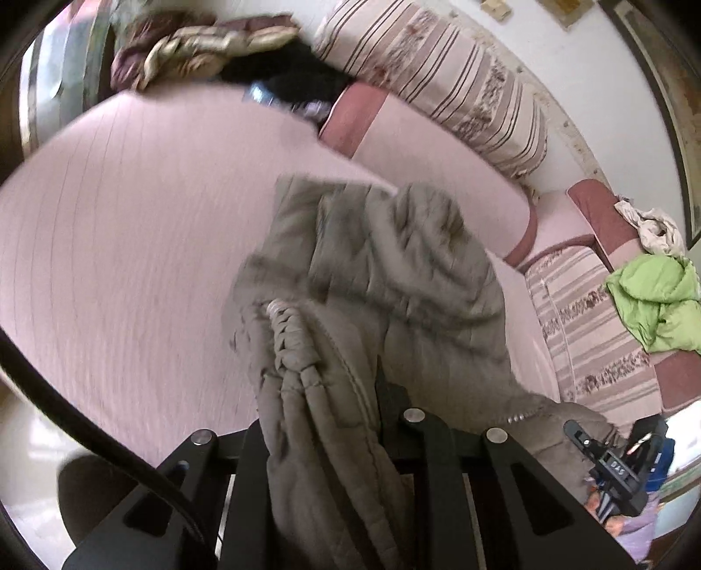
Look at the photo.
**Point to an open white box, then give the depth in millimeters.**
I don't see any open white box in this image.

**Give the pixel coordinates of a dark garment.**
(281, 70)

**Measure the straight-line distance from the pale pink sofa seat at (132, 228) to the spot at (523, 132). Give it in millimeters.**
949 millimeters.

